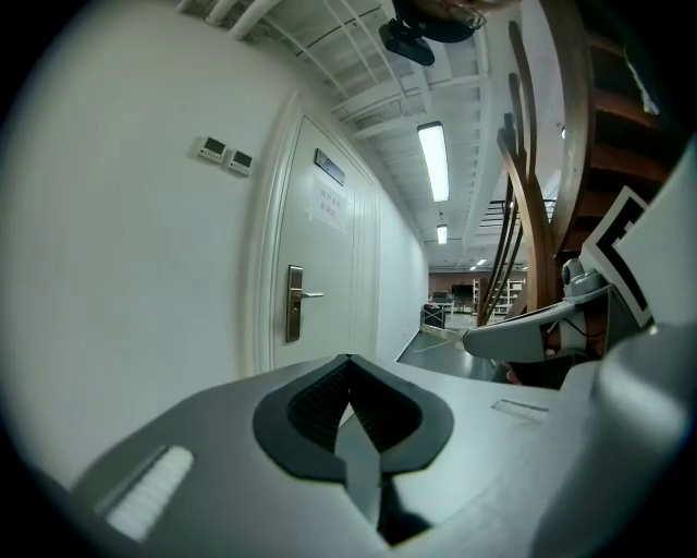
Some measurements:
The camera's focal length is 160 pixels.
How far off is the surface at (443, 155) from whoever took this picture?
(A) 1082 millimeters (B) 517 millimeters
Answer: A
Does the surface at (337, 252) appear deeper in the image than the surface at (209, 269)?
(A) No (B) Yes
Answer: B
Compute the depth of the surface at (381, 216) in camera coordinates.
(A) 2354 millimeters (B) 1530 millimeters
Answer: B
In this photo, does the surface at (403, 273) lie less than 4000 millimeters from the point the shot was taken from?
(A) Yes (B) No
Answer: A
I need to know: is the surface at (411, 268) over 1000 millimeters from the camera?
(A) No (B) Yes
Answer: B
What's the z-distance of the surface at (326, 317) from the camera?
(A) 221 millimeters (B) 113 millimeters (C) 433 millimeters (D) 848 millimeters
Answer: D
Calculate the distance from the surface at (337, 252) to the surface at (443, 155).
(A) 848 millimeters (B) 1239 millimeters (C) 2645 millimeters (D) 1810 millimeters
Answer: B
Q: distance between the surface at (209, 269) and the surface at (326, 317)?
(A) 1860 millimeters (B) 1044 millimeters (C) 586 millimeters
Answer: C
